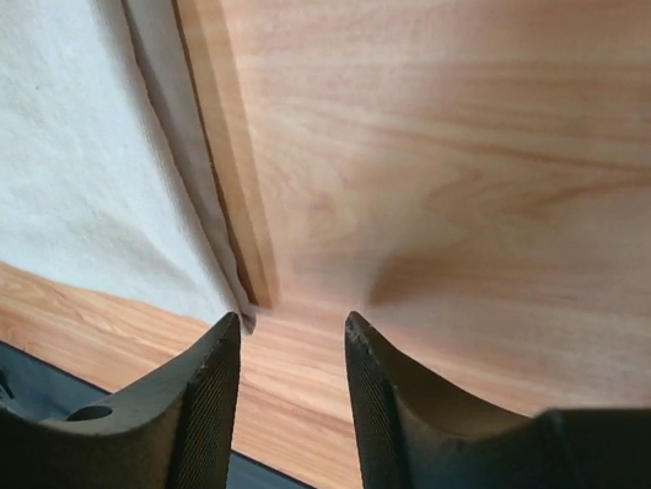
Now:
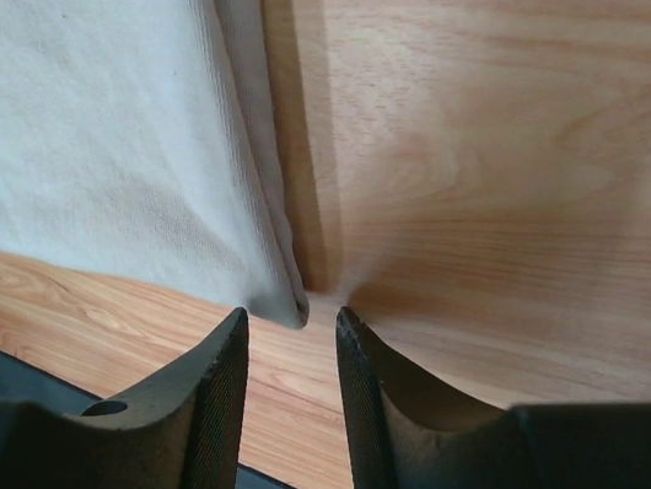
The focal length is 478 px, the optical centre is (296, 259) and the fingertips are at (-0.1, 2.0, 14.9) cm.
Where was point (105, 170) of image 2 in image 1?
[79, 207]
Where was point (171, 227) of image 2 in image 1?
[137, 256]
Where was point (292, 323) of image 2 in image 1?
[243, 331]
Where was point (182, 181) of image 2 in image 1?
[141, 221]
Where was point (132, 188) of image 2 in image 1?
[102, 223]
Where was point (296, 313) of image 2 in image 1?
[243, 323]
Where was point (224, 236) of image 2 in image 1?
[178, 265]
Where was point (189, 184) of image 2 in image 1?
[147, 225]
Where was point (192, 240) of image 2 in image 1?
[154, 266]
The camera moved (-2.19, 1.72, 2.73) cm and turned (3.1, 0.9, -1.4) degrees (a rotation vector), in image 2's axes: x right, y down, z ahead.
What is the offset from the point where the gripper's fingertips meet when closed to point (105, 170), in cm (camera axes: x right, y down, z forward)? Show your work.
Match in image 1: (79, 207)
Lens distortion: small
With the camera's turn undone = (79, 207) rotated by (-3.1, -0.9, 1.4) degrees = (72, 227)
Disparity in y = 227 − 170 = 57 px
Pixels from centre = 227 − 259 = -32 px
Depth = (focal length × move down − pixels from centre × move ahead) ÷ disparity = (478 × 1.72 − (-32) × 2.73) ÷ 57 = (822.16 − (-87.36)) ÷ 57 = 909.52 ÷ 57 = 16.0 cm
Right of the camera = (x − centre x) × depth ÷ focal length = (105 − 296) × 16.0 ÷ 478 = -6.4 cm
Down from the camera = (y − centre y) × depth ÷ focal length = (170 − 259) × 16.0 ÷ 478 = -3.0 cm
From the fingertips = (right, down, depth) − fingertips = (-6.4, -3.0, 16.0) − (-0.1, 2.0, 14.9) = (-6.3, -5.0, 1.1) cm
Between the fingers? no
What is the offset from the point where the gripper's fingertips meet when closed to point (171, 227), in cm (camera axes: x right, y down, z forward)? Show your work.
Match in image 1: (137, 256)
Lens distortion: small
With the camera's turn undone = (137, 256) rotated by (-3.1, -0.9, 1.4) degrees = (128, 278)
Disparity in y = 278 − 227 = 51 px
Pixels from centre = 278 − 259 = 19 px
Depth = (focal length × move down − pixels from centre × move ahead) ÷ disparity = (478 × 1.72 − 19 × 2.73) ÷ 51 = (822.16 − 51.87) ÷ 51 = 770.29 ÷ 51 = 15.1 cm
Right of the camera = (x − centre x) × depth ÷ focal length = (171 − 296) × 15.1 ÷ 478 = -3.9 cm
Down from the camera = (y − centre y) × depth ÷ focal length = (227 − 259) × 15.1 ÷ 478 = -1.0 cm
From the fingertips = (right, down, depth) − fingertips = (-3.9, -1.0, 15.1) − (-0.1, 2.0, 14.9) = (-3.8, -3.0, 0.2) cm
Between the fingers? no
